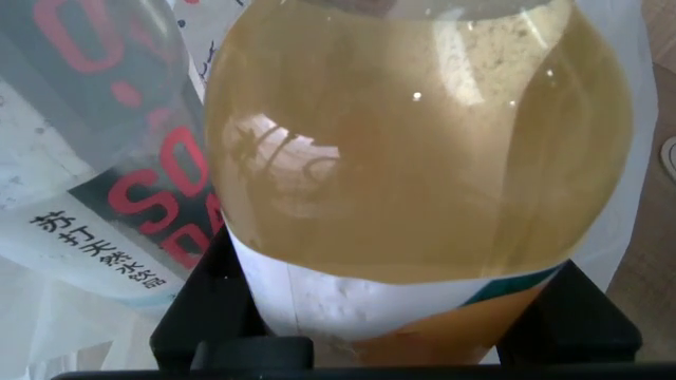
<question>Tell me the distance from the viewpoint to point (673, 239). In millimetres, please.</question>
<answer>Depth: 186 millimetres.</answer>
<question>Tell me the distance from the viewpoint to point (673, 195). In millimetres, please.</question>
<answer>Depth: 201 millimetres.</answer>
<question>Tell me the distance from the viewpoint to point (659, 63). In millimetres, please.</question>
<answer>Depth: 263 millimetres.</answer>
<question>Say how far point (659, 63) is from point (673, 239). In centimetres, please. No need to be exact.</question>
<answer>My estimate is 16 centimetres.</answer>
